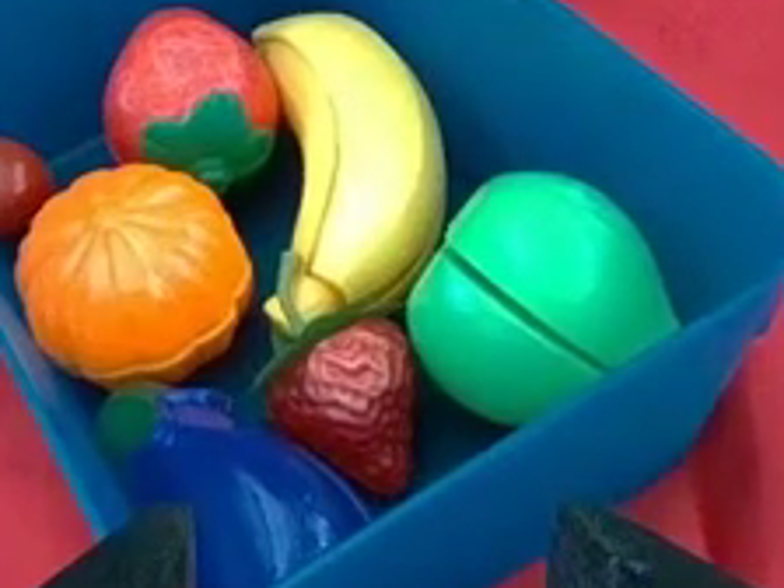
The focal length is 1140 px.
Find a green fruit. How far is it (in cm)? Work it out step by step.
Location: (537, 295)
Edge pixels: (419, 359), (636, 226)
Size in pixels = √((636 - 419)² + (359 - 226)²) = 255 px
Real size ≈ 4.8 cm
Distance = focal length × real size / size in pixels = 1140 × 4.8 / 255 = 21.5 cm
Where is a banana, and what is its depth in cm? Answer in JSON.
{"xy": [351, 141], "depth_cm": 25.5}
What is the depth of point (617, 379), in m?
0.17
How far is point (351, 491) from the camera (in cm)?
22.0
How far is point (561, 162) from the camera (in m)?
0.24
